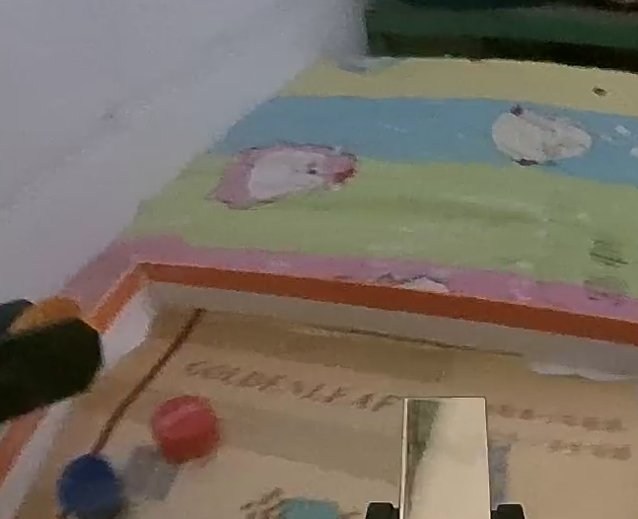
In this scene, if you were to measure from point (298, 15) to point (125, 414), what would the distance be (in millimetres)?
529

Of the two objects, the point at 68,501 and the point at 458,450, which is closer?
the point at 458,450

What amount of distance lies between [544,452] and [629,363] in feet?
0.198

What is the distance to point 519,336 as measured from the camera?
0.269 meters

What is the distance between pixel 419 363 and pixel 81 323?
182 millimetres

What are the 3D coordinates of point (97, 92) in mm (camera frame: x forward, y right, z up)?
(431, -172, 130)

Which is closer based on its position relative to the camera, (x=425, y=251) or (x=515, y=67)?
(x=425, y=251)

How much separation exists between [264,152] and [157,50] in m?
0.131

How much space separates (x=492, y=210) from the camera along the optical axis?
384 mm

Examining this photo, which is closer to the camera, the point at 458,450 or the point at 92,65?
the point at 458,450

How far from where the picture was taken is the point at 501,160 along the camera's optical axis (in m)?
0.436

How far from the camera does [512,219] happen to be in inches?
14.65

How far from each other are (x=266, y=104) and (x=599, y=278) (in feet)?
1.338

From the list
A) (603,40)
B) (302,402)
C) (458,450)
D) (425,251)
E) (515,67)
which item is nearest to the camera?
(458,450)

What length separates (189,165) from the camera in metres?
0.532

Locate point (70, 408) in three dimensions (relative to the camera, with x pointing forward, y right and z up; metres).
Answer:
(0.299, -0.135, -0.073)

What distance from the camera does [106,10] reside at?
0.424m

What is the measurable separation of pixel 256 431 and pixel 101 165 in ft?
0.898

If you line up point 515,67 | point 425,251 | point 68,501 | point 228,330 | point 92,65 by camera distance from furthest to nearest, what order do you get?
1. point 515,67
2. point 92,65
3. point 425,251
4. point 228,330
5. point 68,501

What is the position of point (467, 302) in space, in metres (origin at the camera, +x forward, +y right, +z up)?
(0.273, 0.068, -0.019)

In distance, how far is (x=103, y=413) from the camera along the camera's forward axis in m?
0.293

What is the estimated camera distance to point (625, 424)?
230mm

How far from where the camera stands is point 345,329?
1.021 feet
